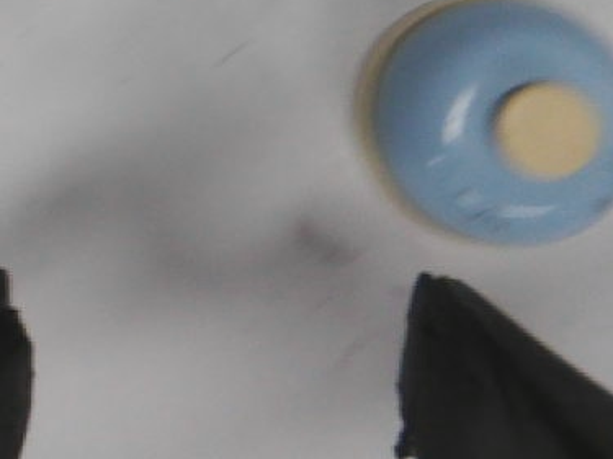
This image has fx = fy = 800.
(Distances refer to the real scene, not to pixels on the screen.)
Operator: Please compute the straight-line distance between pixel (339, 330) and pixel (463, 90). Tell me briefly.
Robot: Between pixel (339, 330) and pixel (463, 90), the distance is 0.071 meters.
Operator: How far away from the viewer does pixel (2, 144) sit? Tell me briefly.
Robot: The distance from the camera to pixel (2, 144) is 0.193 meters.
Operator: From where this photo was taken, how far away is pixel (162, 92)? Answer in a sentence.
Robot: Seen from the camera, pixel (162, 92) lies at a depth of 0.195 meters.
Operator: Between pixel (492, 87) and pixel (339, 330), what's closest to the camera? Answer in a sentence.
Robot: Looking at pixel (492, 87) and pixel (339, 330), what sits nearer the lens is pixel (492, 87).
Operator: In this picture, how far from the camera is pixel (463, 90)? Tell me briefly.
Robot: Along the camera's viewing axis, pixel (463, 90) is 0.175 meters out.
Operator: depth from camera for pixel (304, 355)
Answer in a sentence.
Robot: Seen from the camera, pixel (304, 355) lies at a depth of 0.211 meters.
